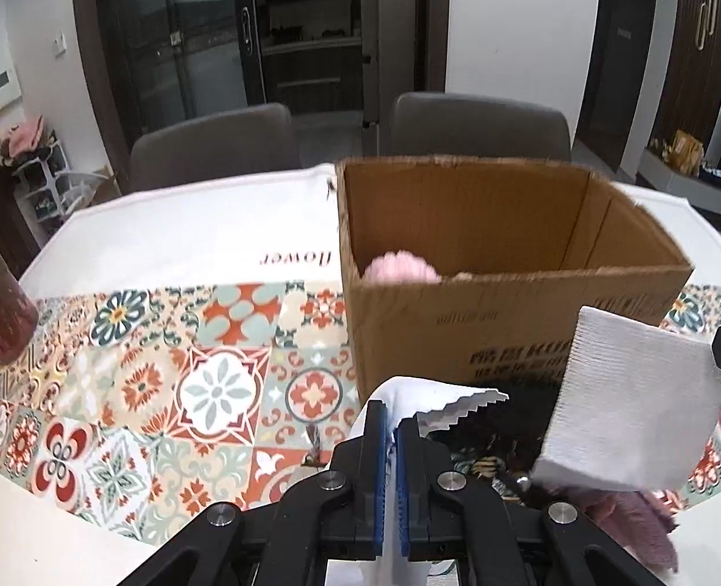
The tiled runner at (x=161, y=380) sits 31.2 cm from the camera.
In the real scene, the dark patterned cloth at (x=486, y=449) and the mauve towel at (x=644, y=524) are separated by 14.5 cm, point to point.
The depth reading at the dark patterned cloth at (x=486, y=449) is 21.8 cm.
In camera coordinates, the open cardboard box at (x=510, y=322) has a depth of 17.9 cm.
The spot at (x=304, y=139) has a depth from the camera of 269.5 cm.
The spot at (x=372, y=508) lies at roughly 7.0 cm from the camera.
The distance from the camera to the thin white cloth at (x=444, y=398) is 11.0 cm.
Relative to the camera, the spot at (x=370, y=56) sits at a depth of 132.9 cm.
